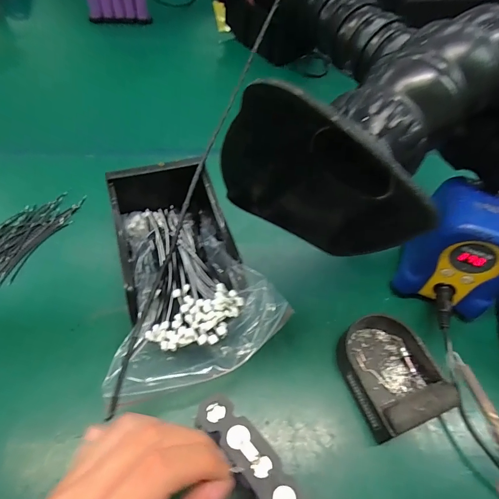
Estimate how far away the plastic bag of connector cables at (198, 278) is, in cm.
34.2
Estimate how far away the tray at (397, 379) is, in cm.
32.9
